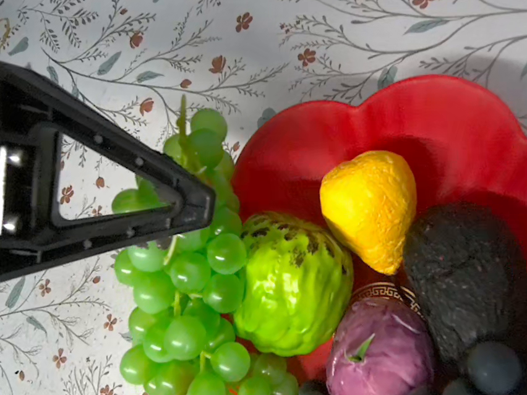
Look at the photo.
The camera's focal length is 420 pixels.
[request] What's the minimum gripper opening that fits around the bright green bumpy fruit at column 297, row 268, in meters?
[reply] 0.054
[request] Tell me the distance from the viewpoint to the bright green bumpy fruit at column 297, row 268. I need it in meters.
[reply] 0.202
